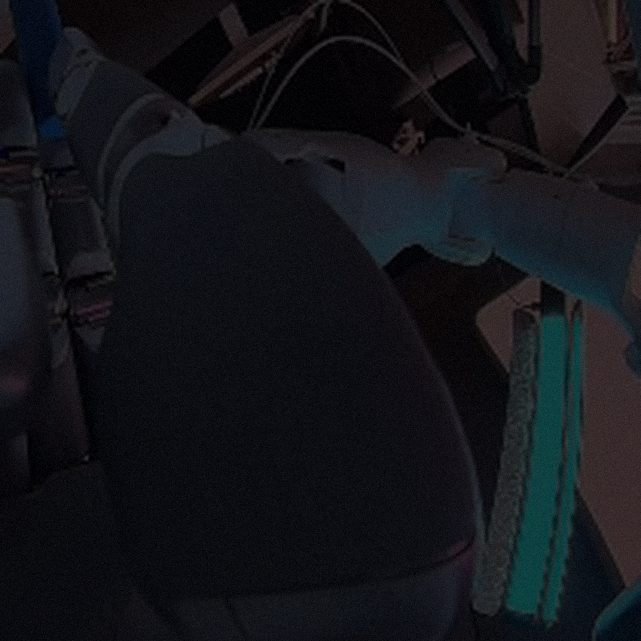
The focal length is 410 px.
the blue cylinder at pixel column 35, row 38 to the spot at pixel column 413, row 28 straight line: 1.448 meters
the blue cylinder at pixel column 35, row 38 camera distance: 0.094 meters
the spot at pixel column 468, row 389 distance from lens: 2.576 meters
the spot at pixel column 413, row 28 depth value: 1.285 meters
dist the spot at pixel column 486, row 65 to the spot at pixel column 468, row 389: 2.161 meters
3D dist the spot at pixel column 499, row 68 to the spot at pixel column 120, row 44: 0.584 meters
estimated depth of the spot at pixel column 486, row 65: 0.613 meters
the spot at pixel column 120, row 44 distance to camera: 0.391 meters
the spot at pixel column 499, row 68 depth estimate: 0.618 meters
